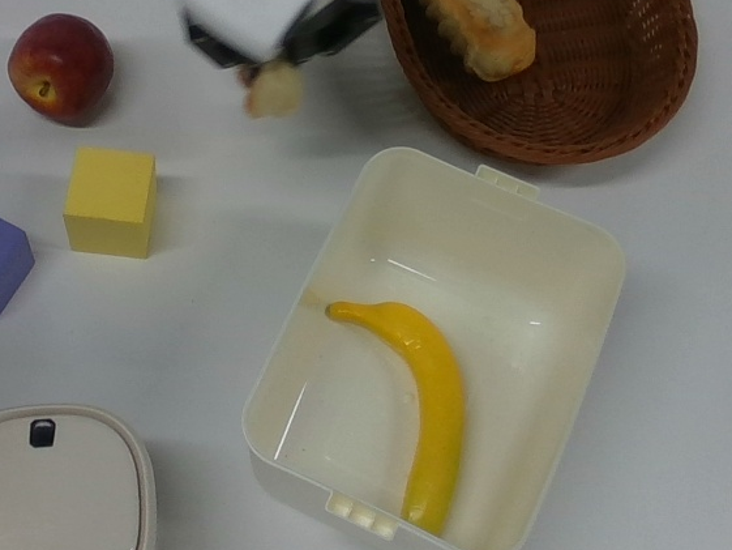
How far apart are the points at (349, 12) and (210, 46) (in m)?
0.095
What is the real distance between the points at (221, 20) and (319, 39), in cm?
18.5
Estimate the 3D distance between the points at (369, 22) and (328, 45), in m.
0.037
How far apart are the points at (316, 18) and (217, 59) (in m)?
0.107
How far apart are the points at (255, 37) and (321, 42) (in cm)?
18.3
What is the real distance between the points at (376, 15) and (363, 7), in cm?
1.0
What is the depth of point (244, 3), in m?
0.631
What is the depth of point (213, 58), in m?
0.785
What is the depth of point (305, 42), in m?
0.776
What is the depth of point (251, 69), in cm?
81.7
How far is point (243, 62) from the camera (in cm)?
80.1
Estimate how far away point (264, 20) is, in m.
0.630
